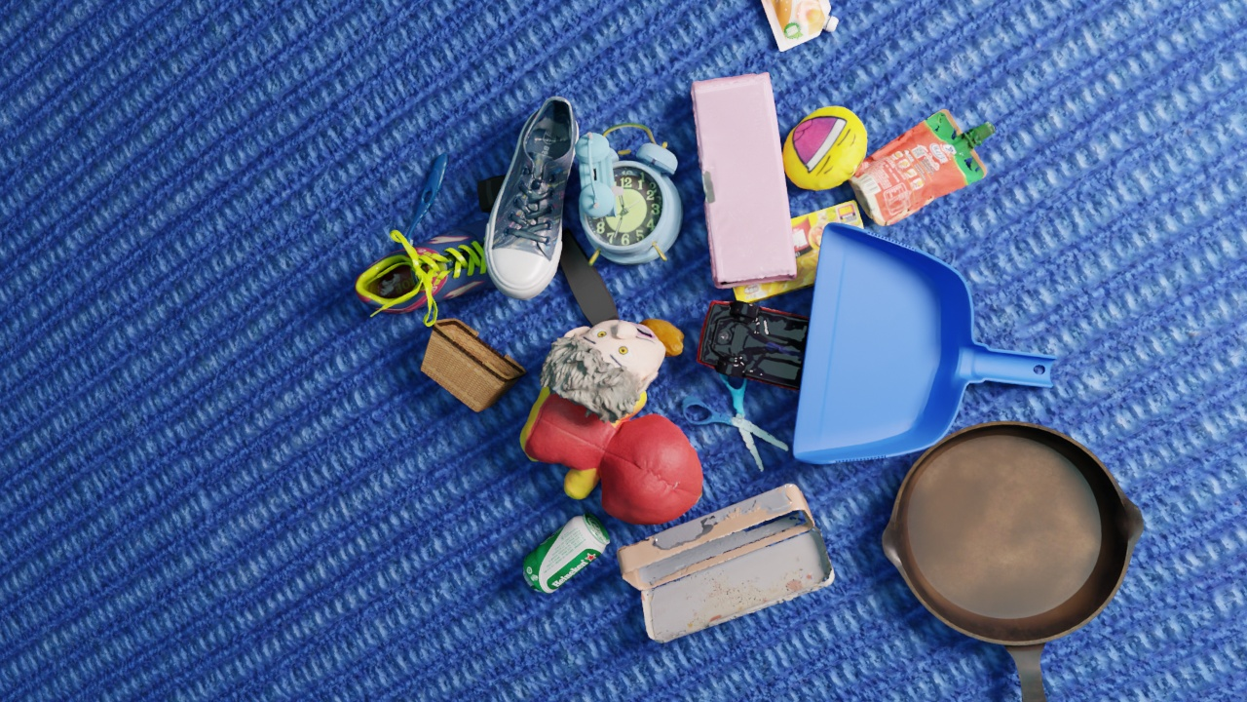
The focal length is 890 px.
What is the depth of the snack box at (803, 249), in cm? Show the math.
Opposite edges: (849, 200), (759, 300)
Real size parallel to the image plane ~ 14.8 cm
Apparent size = sqrt((849 - 759)**2 + (300 - 200)**2) = 135 px
Depth = focal length * real size / apparent size = 890 * 14.8 / 135 = 97.6 cm
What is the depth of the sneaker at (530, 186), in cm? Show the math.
Opposite edges: (547, 99), (517, 299)
Real size parallel to the image plane ~ 22.3 cm
Apparent size = sqrt((547 - 517)**2 + (299 - 99)**2) = 202 px
Depth = focal length * real size / apparent size = 890 * 22.3 / 202 = 98.3 cm
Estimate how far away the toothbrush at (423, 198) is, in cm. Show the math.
Opposite edges: (445, 152), (408, 239)
Real size parallel to the image plane ~ 11.5 cm
Apparent size = sqrt((445 - 408)**2 + (239 - 152)**2) = 95 px
Depth = focal length * real size / apparent size = 890 * 11.5 / 95 = 107.7 cm
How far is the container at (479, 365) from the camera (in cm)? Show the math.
Opposite edges: (432, 325), (512, 386)
Real size parallel to the image plane ~ 11.8 cm
Apparent size = sqrt((512 - 432)**2 + (386 - 325)**2) = 101 px
Depth = focal length * real size / apparent size = 890 * 11.8 / 101 = 104.0 cm
